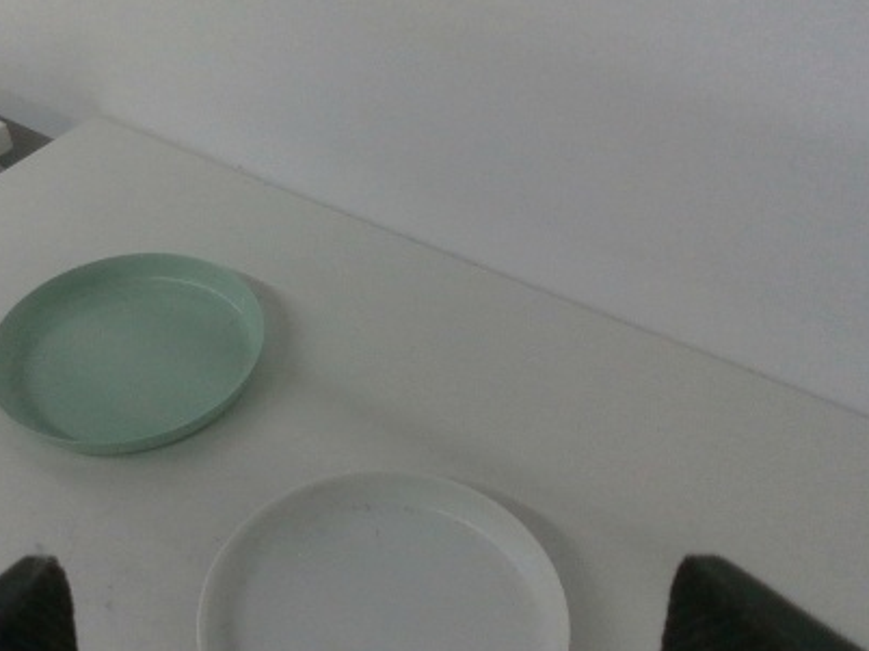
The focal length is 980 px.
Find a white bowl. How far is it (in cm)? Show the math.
Pixel: (385, 621)
Opposite edges: (199, 617), (569, 617)
Apparent size = 569 - 199 = 370 px
True size: about 18.9 cm
Depth = focal length * true size / apparent size = 980 * 18.9 / 370 = 50.1 cm
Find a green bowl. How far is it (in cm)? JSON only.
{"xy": [126, 351], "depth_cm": 66.4}
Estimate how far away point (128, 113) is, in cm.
87.9
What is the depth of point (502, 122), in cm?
63.1
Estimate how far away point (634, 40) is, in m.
0.540
